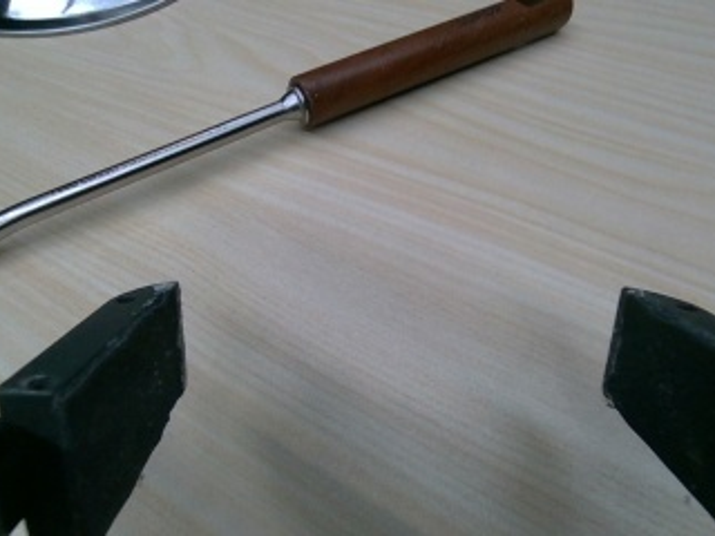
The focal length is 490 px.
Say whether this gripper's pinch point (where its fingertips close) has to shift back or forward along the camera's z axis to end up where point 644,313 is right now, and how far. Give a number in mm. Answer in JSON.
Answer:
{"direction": "back", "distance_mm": 32}

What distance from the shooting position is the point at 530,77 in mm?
191

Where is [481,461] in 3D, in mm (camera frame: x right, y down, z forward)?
(28, 44, 111)

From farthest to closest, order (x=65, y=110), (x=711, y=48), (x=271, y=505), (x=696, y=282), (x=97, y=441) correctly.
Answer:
(x=711, y=48) > (x=65, y=110) > (x=696, y=282) > (x=271, y=505) > (x=97, y=441)

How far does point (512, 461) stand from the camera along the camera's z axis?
0.365ft

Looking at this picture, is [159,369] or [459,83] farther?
[459,83]

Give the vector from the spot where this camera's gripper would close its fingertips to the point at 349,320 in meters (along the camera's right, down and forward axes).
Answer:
(-0.008, 0.008, 0.018)

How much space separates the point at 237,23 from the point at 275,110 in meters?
0.078

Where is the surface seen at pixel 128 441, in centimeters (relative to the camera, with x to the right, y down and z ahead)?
(-3.3, 2.5, 6.9)

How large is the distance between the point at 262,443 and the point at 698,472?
0.084 metres

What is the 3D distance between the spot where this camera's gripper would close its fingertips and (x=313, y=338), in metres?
0.026

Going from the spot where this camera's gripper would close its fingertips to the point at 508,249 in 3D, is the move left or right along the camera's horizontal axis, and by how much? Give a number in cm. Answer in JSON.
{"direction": "right", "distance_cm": 3.8}

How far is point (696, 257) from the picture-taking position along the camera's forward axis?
0.471 feet

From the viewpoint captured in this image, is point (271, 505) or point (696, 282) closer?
point (271, 505)

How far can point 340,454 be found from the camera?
0.366ft

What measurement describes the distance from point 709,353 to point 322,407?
0.079 metres

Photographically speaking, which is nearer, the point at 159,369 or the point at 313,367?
the point at 159,369

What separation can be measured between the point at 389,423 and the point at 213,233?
77mm

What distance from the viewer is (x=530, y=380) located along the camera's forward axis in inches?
4.81

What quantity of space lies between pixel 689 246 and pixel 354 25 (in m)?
0.155

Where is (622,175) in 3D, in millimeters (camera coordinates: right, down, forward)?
(87, -31, 162)

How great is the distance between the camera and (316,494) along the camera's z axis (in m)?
0.107

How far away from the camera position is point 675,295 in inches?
5.36

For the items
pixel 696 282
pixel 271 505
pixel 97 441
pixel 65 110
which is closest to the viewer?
pixel 97 441

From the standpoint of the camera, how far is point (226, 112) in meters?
0.179

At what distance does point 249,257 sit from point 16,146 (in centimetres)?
10.1

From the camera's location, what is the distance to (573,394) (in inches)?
4.74
